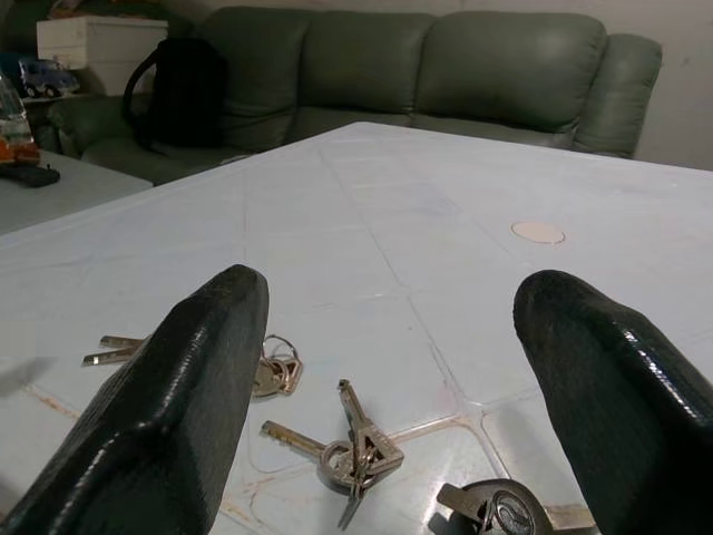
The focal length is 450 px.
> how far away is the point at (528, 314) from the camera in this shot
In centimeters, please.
~9.9cm
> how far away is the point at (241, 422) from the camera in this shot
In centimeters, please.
~8.6cm
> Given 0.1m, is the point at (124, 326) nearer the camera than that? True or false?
false
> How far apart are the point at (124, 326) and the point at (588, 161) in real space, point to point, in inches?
~30.5in
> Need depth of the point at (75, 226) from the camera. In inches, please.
~15.5in
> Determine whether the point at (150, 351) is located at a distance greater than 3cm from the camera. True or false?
true
